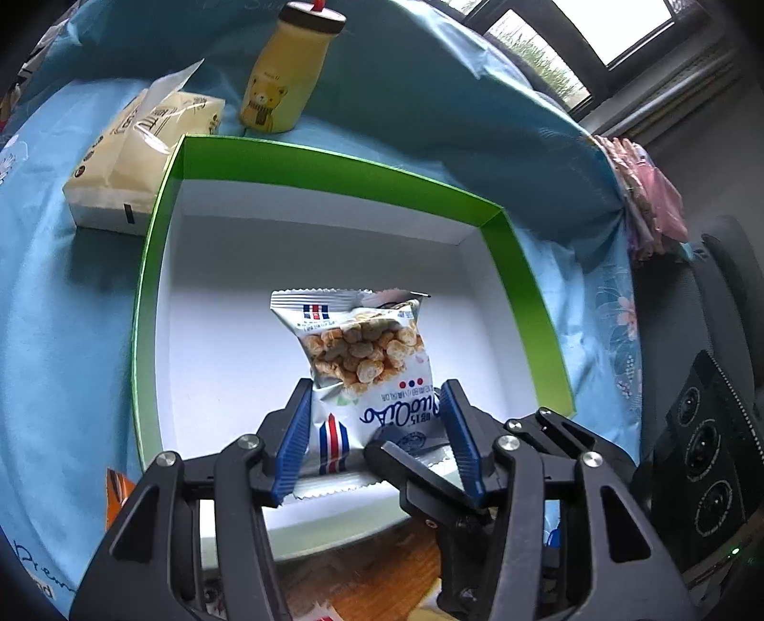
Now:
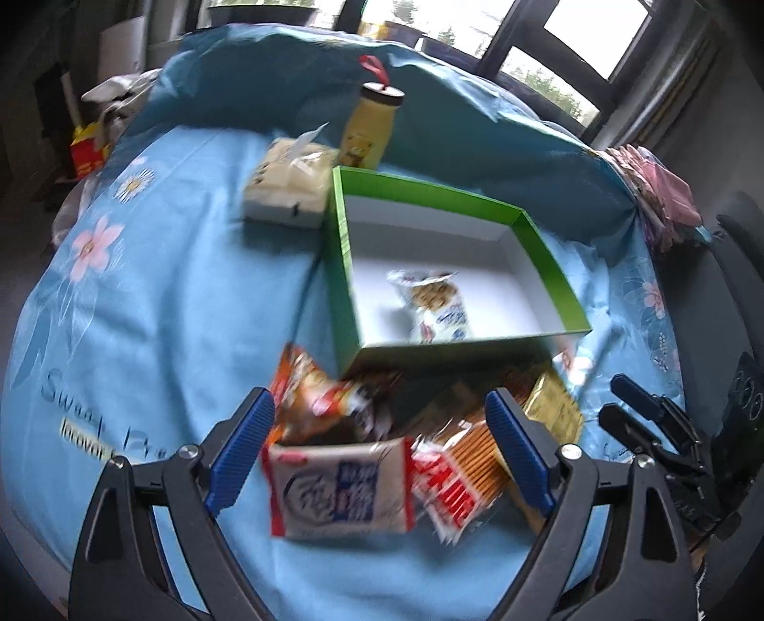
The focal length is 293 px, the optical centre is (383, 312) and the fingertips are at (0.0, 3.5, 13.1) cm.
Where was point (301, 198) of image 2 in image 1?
[130, 197]
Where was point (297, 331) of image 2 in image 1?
[126, 439]
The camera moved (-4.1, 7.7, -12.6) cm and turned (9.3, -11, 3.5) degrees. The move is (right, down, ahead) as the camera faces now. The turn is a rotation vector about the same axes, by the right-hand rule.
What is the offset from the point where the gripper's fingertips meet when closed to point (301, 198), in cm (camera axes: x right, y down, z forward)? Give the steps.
In image 1: (130, 197)
Lens distortion: too large to triangulate
Estimated depth ≈ 27.3 cm
Right of the camera ≈ -8.4 cm
Down from the camera ≈ -11.5 cm
From the fingertips = (right, down, depth) - fingertips = (-8.4, -11.5, 27.3) - (0.0, 3.5, 13.1) = (-8.4, -15.0, 14.2) cm
Between the fingers? no
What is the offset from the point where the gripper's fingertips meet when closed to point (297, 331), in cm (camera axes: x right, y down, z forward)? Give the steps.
In image 1: (126, 439)
Lens distortion: too large to triangulate
Estimated depth ≈ 24.1 cm
Right of the camera ≈ -7.4 cm
Down from the camera ≈ 1.6 cm
From the fingertips = (right, down, depth) - fingertips = (-7.4, 1.6, 24.1) - (0.0, 3.5, 13.1) = (-7.4, -1.9, 11.0) cm
Between the fingers? no
